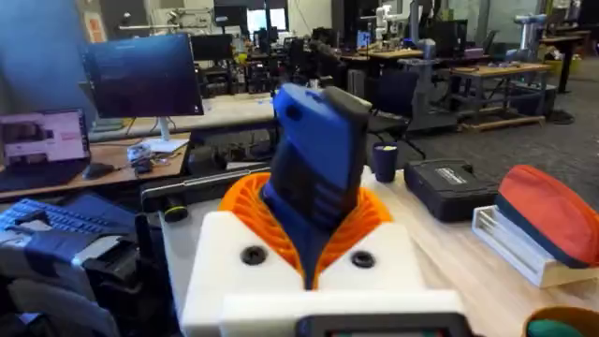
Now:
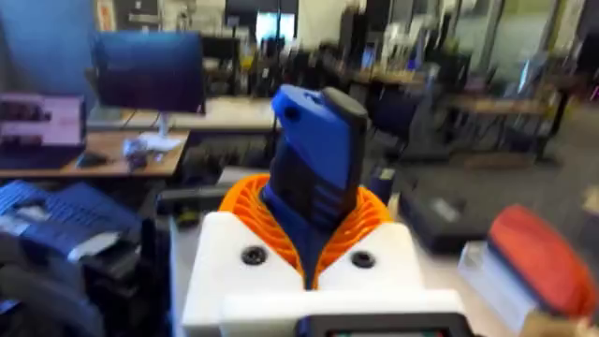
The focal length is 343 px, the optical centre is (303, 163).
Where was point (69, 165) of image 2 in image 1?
[76, 178]
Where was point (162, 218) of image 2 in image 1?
[152, 214]
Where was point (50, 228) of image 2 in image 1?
[51, 239]
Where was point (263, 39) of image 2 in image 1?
[255, 34]
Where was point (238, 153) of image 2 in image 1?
[242, 149]
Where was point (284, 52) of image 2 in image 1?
[278, 43]
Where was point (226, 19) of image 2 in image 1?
[216, 19]
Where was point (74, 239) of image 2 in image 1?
[75, 246]
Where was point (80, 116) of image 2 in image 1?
[81, 129]
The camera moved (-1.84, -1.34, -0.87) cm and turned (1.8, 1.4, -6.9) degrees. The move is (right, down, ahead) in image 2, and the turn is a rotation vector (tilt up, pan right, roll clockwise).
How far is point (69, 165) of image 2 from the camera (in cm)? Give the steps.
In image 1: (76, 178)
Lens distortion: small
Without the rotation = (76, 178) rotated by (-1.8, -1.4, 6.9) degrees = (63, 161)
Parallax in x = 63 - 69 = -6 px, too small to triangulate
Depth: about 137.8 cm
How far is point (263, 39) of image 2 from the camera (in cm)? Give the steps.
In image 1: (255, 34)
Lens distortion: small
Without the rotation = (255, 34) rotated by (-1.8, -1.4, 6.9) degrees = (262, 40)
Parallax in x = 262 - 263 = -1 px, too small to triangulate
Depth: about 502.4 cm
